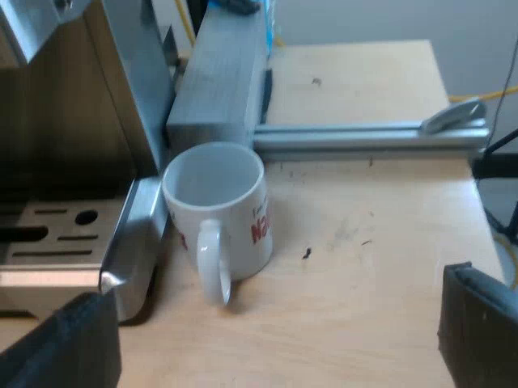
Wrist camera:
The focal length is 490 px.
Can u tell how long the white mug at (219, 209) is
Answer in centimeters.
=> Approximately 12.0 centimeters
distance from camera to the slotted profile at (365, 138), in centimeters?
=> Approximately 52.0 centimeters
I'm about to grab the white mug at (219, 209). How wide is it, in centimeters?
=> Approximately 7.3 centimeters
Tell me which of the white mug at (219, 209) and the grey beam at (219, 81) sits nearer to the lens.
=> The white mug
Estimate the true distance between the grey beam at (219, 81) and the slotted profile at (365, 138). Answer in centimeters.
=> Approximately 16.6 centimeters
